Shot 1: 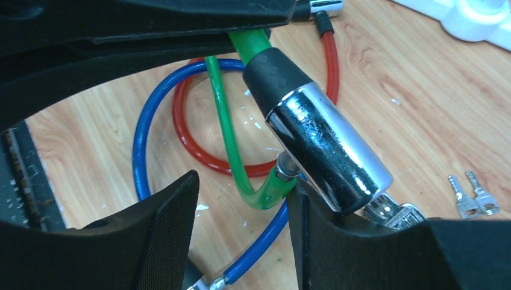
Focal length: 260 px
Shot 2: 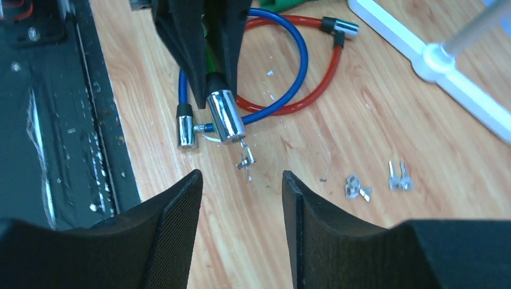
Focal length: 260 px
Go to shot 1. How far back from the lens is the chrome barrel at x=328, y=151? 2.8 inches.
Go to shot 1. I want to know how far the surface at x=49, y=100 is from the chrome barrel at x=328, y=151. 3.5 inches.
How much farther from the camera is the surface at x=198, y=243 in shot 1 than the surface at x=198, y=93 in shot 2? 1.3 inches.
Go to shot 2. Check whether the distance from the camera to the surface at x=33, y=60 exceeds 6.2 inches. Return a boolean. True
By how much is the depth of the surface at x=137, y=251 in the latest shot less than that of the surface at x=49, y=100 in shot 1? 0.8 inches.
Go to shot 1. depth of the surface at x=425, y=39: 12.0 inches.
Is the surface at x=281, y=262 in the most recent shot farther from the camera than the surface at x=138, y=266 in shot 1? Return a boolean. True
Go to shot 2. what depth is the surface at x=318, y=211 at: 3.4 inches.
